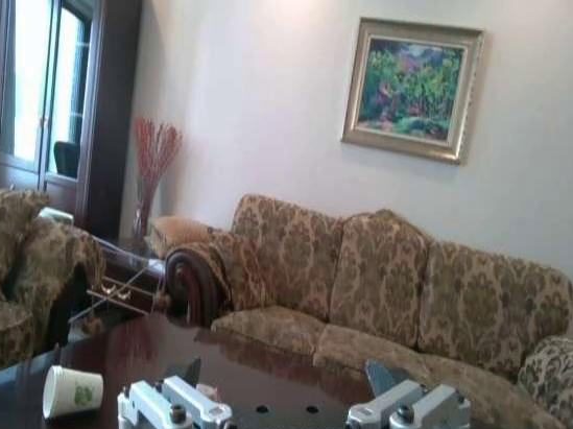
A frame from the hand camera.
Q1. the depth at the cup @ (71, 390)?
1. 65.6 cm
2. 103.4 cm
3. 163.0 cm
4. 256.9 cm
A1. 1. 65.6 cm

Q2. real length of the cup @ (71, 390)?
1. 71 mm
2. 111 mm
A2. 2. 111 mm

